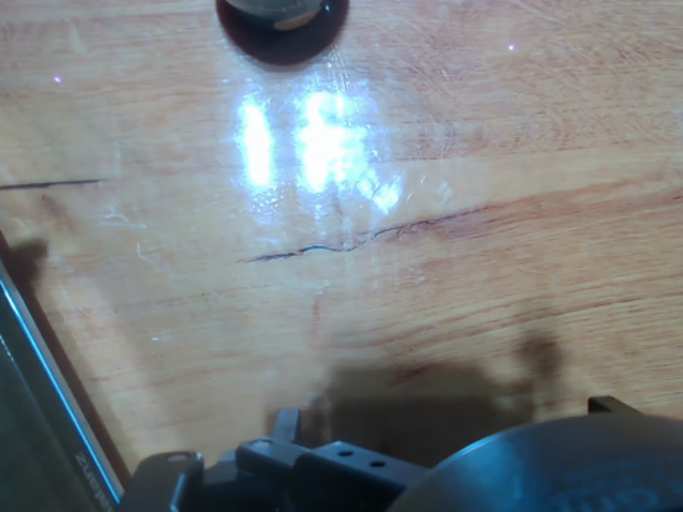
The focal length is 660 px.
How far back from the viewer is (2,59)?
41.8cm

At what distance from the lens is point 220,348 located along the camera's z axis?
42.5 cm

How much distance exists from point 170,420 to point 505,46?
12.67 inches

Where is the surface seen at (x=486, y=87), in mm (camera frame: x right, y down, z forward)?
(92, -108, 425)

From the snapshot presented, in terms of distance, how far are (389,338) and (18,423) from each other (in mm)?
221

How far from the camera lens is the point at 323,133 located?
1.389ft

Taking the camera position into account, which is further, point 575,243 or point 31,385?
point 575,243

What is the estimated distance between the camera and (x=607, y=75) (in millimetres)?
426

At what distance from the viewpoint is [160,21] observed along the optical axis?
41.9 cm

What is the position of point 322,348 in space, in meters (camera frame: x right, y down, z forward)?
(-0.012, 0.060, 0.427)

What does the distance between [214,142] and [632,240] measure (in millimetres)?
275

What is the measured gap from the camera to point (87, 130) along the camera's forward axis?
42.0 centimetres

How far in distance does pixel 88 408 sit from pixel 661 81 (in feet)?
1.385

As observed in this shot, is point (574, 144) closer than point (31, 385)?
No

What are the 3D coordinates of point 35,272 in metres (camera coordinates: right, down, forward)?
(-0.196, 0.011, 0.422)

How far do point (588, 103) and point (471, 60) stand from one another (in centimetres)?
7.9

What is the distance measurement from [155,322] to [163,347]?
0.055ft

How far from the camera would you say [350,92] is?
42.3 cm

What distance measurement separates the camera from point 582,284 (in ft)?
1.407

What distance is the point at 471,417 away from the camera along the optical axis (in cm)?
43.0
